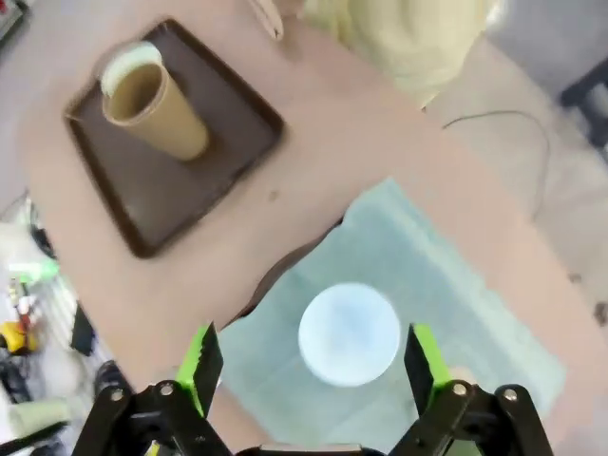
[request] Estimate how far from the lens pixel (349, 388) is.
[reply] 41.1 cm
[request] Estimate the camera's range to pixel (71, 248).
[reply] 49.6 cm
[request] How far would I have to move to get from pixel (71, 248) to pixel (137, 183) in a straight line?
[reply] 17.2 cm
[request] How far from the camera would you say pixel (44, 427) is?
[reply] 46.9 cm
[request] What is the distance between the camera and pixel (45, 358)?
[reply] 57.8 cm
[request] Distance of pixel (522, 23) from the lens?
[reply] 132.6 cm
